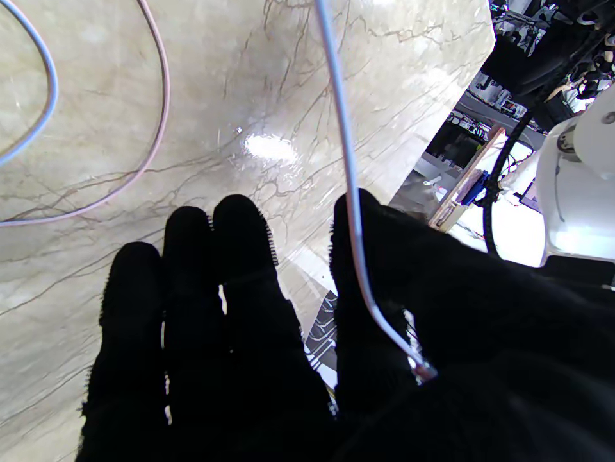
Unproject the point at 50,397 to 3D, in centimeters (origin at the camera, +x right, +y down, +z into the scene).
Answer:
(-21.5, 13.9, 27.5)

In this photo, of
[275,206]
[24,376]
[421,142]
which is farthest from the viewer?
[421,142]

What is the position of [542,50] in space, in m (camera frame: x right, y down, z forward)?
(1.855, -1.432, 2.885)

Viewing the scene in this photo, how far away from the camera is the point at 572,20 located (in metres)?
2.58

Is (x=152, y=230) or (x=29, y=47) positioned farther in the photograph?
(x=152, y=230)

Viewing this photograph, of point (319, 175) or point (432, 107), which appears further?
point (432, 107)

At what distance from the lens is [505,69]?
3154mm

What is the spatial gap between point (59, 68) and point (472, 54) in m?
0.62

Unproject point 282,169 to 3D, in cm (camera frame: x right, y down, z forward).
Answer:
(-2.5, -6.1, 34.4)

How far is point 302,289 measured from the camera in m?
0.69

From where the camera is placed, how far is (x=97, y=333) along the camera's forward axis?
0.894 feet

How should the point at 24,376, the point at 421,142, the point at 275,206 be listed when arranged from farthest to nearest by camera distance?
1. the point at 421,142
2. the point at 275,206
3. the point at 24,376

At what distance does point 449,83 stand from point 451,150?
302.9 centimetres

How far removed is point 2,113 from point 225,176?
15.6 cm

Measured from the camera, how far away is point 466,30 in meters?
0.50

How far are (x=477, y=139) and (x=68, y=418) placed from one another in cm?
350.5

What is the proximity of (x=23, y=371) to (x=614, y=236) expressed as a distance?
1.254 feet

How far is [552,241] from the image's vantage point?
22.4cm

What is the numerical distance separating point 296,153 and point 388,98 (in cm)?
16.7

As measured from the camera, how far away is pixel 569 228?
21.3 centimetres

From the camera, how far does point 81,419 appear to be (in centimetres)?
33.6

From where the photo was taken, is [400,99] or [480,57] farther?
[480,57]

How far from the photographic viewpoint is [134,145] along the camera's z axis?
195 millimetres
